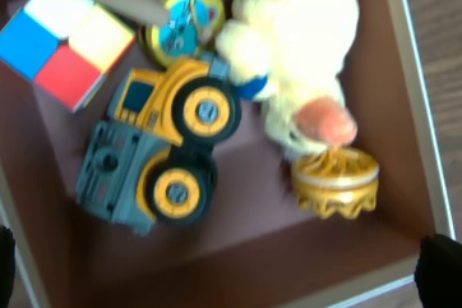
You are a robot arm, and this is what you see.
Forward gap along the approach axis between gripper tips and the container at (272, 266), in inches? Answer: 4.1
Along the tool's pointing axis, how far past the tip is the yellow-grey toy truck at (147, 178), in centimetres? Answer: 10.0
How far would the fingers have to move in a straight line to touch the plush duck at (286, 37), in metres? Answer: 0.130
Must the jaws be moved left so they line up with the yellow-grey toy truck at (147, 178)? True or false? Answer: true
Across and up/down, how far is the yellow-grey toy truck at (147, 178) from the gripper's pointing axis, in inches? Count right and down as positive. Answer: -1.4, 2.2
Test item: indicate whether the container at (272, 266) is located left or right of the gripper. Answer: right
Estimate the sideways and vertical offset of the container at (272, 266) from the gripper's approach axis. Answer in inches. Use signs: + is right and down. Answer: 1.3, 4.8
